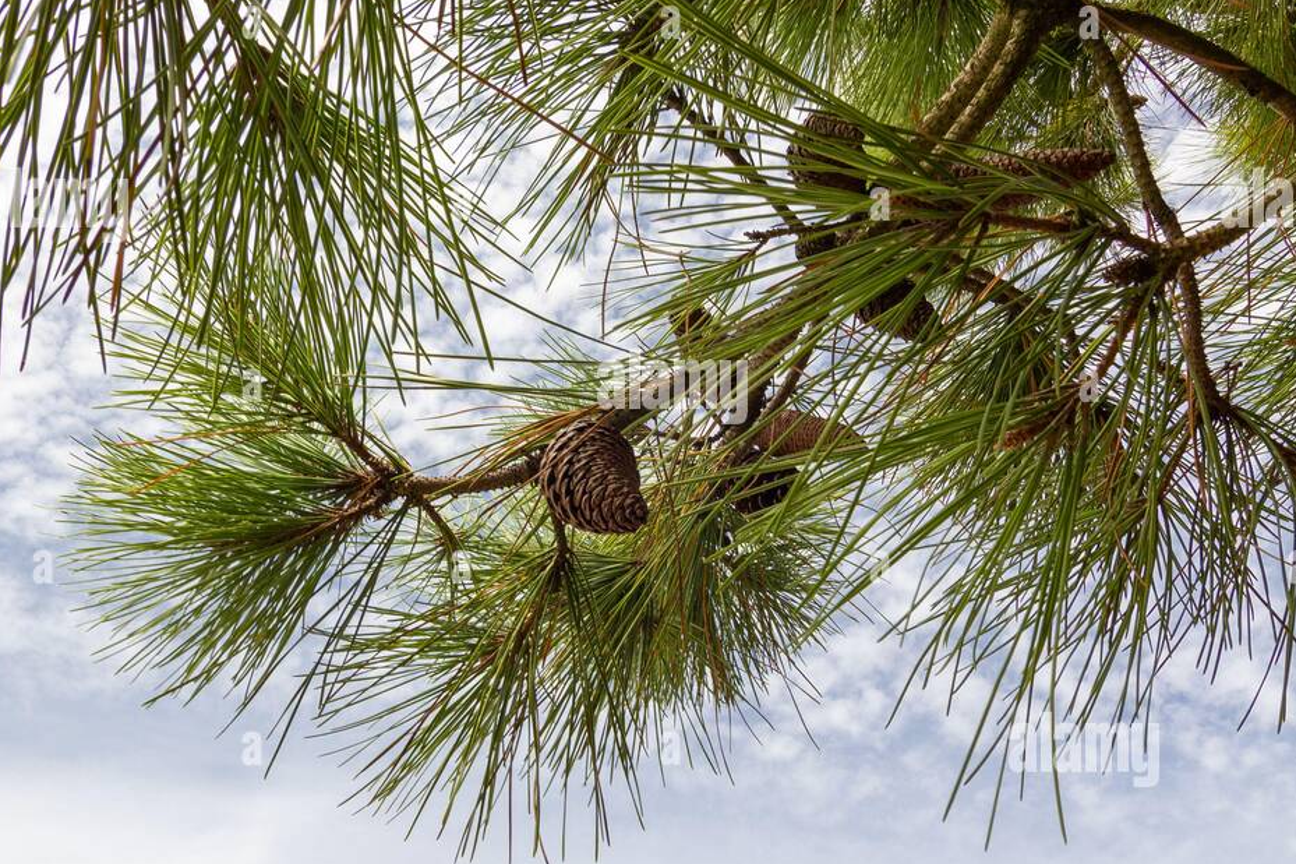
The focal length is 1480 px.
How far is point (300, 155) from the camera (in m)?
0.634
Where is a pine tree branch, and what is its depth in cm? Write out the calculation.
Pixel: (1164, 225)
Edges: (1102, 39), (1218, 413)
Apparent span = sqrt((1218 - 1102)^2 + (413 - 39)^2) = 392 px
True span: about 19.6 cm
Depth = focal length * true span / apparent span = 1480 * 19.6 / 392 = 74.0 cm
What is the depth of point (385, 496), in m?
1.091
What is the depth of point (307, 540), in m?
1.087
